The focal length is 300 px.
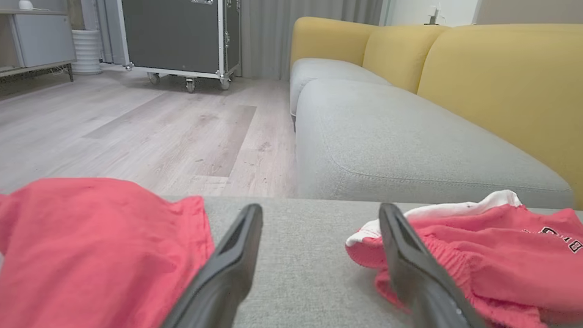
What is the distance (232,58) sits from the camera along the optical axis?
9.170 ft

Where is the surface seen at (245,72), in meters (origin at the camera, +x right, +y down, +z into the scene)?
(-0.501, -1.008, 3.459)

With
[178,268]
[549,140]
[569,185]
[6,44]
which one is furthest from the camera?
[6,44]

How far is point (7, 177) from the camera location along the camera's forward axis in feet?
3.54

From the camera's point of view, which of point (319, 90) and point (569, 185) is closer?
point (569, 185)

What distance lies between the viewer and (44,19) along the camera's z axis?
83.26 inches

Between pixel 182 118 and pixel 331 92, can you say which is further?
pixel 182 118

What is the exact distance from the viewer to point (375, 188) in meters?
0.54

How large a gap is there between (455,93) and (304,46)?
66.08 inches

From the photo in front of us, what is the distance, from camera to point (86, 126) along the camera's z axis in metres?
1.60

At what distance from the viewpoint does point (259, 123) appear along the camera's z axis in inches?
74.37

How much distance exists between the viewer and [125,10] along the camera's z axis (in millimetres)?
2219

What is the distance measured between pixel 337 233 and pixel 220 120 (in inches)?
67.04

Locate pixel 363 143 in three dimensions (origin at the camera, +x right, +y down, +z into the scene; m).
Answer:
(0.153, -0.042, 0.626)

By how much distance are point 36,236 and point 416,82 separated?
1652mm

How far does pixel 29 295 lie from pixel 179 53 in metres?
2.46

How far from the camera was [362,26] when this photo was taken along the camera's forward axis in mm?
2554

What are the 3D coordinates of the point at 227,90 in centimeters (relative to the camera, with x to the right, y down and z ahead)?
(-53.8, -62.6, 267.1)

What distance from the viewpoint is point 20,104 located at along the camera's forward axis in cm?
183.3

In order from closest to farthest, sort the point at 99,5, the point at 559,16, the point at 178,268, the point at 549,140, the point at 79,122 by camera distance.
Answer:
the point at 178,268 < the point at 549,140 < the point at 559,16 < the point at 79,122 < the point at 99,5

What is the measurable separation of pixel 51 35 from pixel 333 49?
202.1 centimetres

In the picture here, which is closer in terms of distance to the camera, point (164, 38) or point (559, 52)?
point (559, 52)

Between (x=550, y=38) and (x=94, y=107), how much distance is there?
2197 mm
